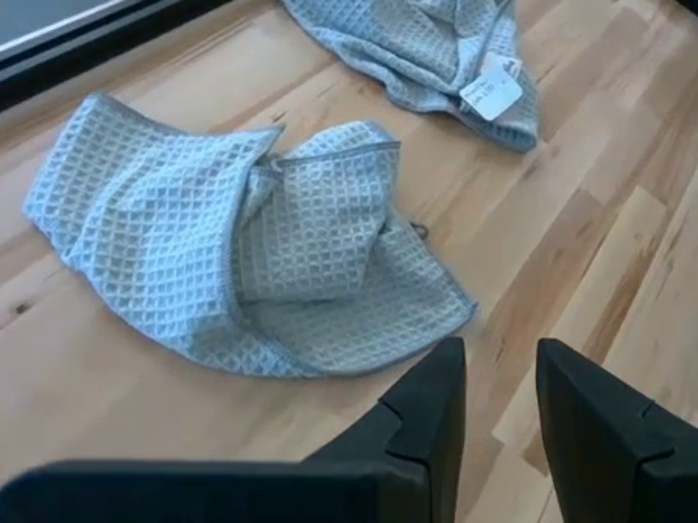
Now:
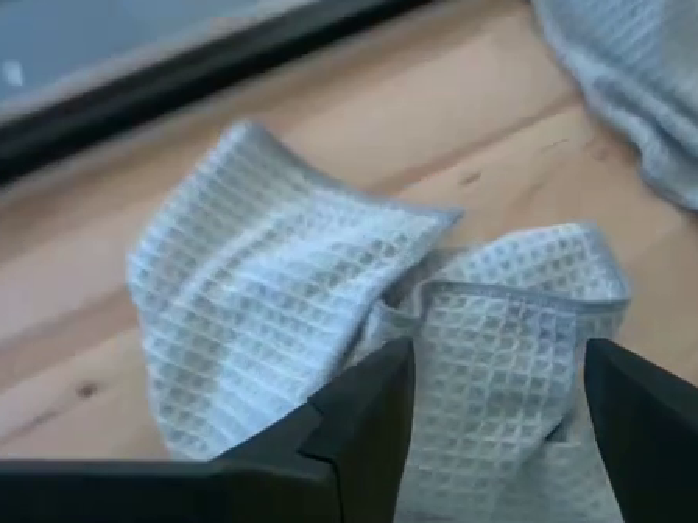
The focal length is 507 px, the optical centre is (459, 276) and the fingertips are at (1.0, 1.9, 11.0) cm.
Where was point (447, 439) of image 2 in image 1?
[322, 243]
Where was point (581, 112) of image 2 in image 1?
[340, 66]
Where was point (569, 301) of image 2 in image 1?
[367, 145]
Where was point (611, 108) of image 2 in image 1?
[358, 60]
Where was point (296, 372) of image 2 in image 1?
[208, 229]
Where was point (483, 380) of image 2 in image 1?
[332, 203]
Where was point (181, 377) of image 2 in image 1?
[115, 263]
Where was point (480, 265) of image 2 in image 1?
[307, 149]
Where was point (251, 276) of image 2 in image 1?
[147, 186]
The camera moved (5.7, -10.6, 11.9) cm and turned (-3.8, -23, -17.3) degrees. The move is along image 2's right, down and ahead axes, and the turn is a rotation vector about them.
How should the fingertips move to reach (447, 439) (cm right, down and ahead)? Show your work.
In image 1: (322, 243)
Lens distortion: small
Without the rotation = (322, 243) rotated by (3.8, 23, 17.3) degrees = (547, 202)
Parallax in y = 202 − 439 = -237 px
Pixels from centre = 202 − 276 = -74 px
Depth = (focal length × move down − pixels from centre × move ahead) / parallax = (507 × (-10.6) − (-74) × 11.9) / (-237) = (-5374.2 − (-880.6)) / (-237) = -4493.6 / (-237) = 19.0 cm
Right of the camera = (x − centre x) × depth / focal length = (447 − 459) × 19.0 / 507 = -0.4 cm
Down from the camera = (y − centre y) × depth / focal length = (439 − 276) × 19.0 / 507 = 6.1 cm
From the fingertips = (right, down, depth) − fingertips = (-0.4, 6.1, 19.0) − (1.0, 1.9, 11.0) = (-1.4, 4.2, 8.0) cm
If I closed now, would that point be between the fingertips? no
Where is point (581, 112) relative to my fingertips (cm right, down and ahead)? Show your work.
In image 1: (340, 66)
Lens distortion: small
Without the rotation = (340, 66) rotated by (3.8, 23, 17.3) degrees = (620, 27)
Parallax in y = 27 − 112 = -85 px
Pixels from centre = 27 − 276 = -249 px
Depth = (focal length × move down − pixels from centre × move ahead) / parallax = (507 × (-10.6) − (-249) × 11.9) / (-85) = (-5374.2 − (-2963.1)) / (-85) = -2411.1 / (-85) = 28.4 cm
Right of the camera = (x − centre x) × depth / focal length = (581 − 459) × 28.4 / 507 = 6.8 cm
Down from the camera = (y − centre y) × depth / focal length = (112 − 276) × 28.4 / 507 = -9.2 cm
From the fingertips = (right, down, depth) − fingertips = (6.8, -9.2, 28.4) − (1.0, 1.9, 11.0) = (5.8, -11.1, 17.4) cm
If I closed now, would that point be between the fingertips? no
